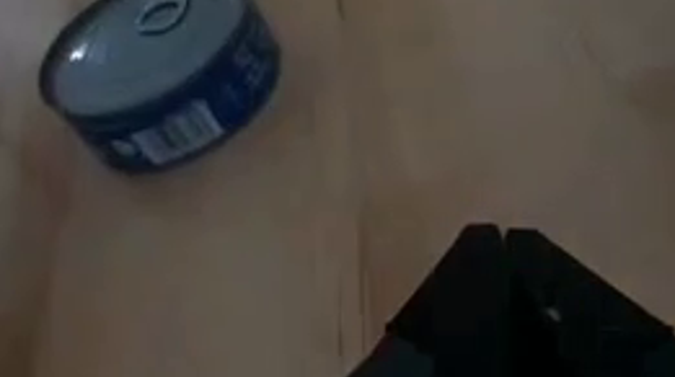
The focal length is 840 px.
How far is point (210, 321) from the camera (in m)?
0.253
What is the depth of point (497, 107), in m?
0.280
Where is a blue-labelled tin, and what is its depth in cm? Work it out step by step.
Position in the image: (161, 63)
Endpoints: (65, 117), (262, 18)
Size in the image = √((262 - 65)² + (117 - 18)²) = 220 px
Real size ≈ 7.7 cm
Depth = focal length · real size / size in the image = 840 · 7.7 / 220 = 29.4 cm
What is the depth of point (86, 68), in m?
0.311
